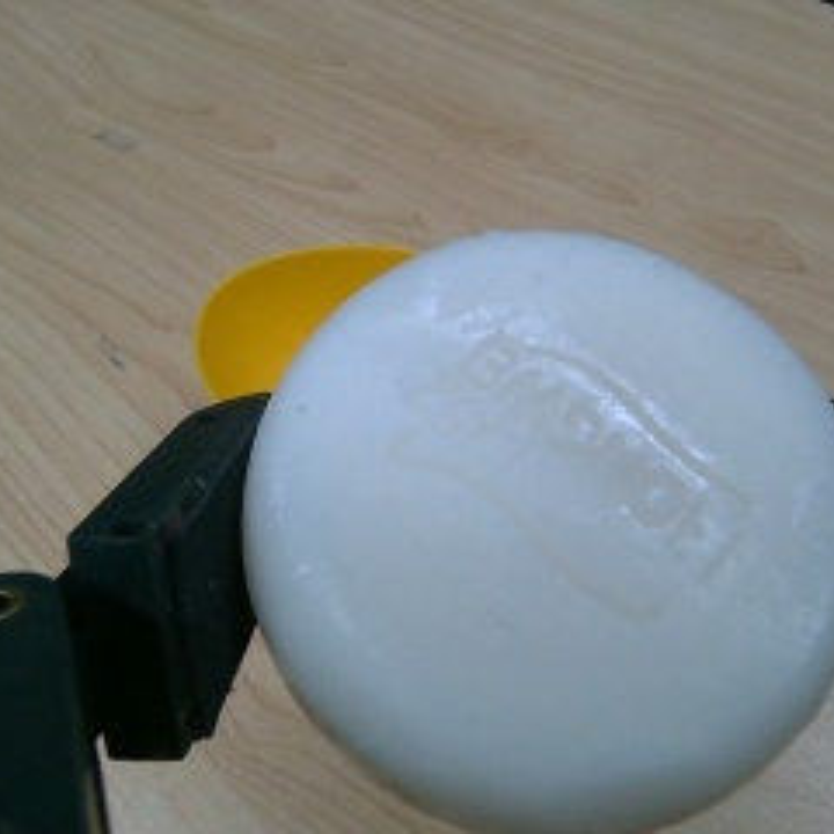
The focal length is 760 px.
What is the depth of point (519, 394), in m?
0.075
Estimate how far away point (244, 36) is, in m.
0.376
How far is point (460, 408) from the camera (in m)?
0.075
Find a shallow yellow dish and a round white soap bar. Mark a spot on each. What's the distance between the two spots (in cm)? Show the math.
Shallow yellow dish: pixel (269, 304), depth ≈ 20.8 cm
Round white soap bar: pixel (557, 529), depth ≈ 7.0 cm
Offset in the image plane ≈ 7.6 cm
Depth offset = 20.8 - 7.0 = 13.8 cm
Total distance = √(offset in the image plane² + depth offset²) = √(7.6² + 13.8²) = 15.8 cm
